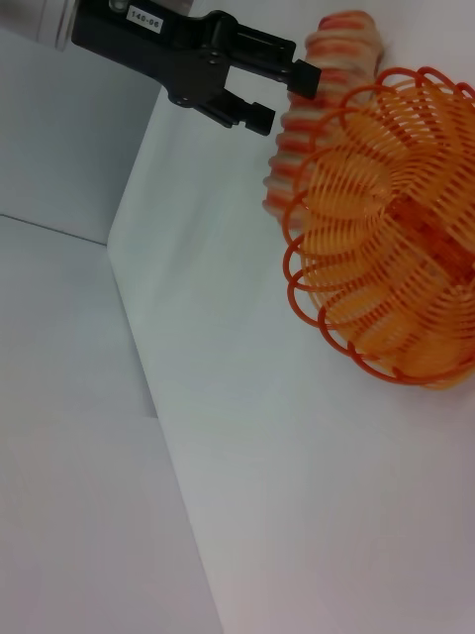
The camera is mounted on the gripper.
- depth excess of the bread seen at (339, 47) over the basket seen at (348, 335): 0.07 metres
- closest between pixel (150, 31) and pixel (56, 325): pixel (150, 31)
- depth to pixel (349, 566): 0.33 metres
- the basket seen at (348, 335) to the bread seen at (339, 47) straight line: 0.19 metres
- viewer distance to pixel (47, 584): 0.39 metres
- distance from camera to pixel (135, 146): 0.83 metres
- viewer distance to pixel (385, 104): 0.32 metres
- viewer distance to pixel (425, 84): 0.29 metres
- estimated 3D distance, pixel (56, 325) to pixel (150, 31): 0.37 metres
